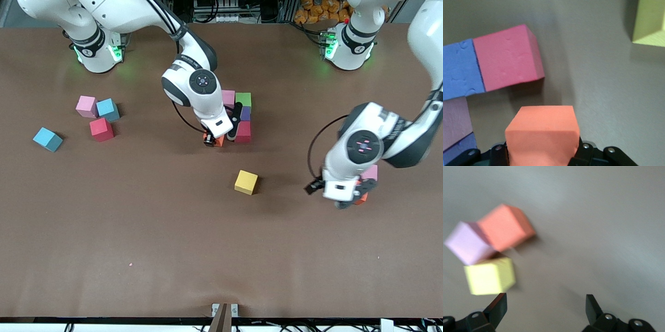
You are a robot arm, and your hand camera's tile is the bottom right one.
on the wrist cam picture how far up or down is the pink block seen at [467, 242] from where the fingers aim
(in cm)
6.9 centimetres up
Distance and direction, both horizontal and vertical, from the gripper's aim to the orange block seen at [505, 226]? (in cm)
7.6 centimetres to the left / 9.7 centimetres up
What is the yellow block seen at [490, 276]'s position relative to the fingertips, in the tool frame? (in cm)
11.4 centimetres to the left / 0.5 centimetres up / 9.1 centimetres forward
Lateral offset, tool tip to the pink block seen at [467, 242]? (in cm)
15.1 centimetres to the left
